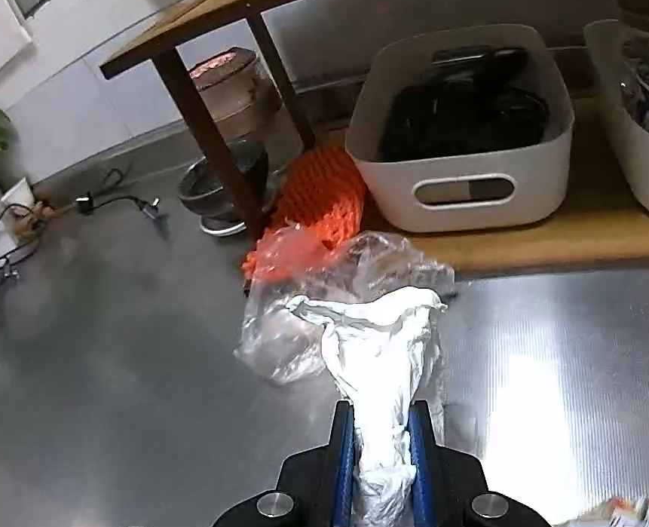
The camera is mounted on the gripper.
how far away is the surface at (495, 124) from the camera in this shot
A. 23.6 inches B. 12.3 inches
B.
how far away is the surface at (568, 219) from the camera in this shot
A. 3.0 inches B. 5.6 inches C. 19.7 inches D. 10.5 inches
D.
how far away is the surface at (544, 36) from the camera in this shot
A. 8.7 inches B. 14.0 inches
B.
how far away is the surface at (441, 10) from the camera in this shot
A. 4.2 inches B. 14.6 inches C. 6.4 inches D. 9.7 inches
B.
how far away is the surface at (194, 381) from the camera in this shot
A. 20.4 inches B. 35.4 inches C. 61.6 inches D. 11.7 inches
D.
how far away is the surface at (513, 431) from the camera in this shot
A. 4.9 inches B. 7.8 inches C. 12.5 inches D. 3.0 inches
B.
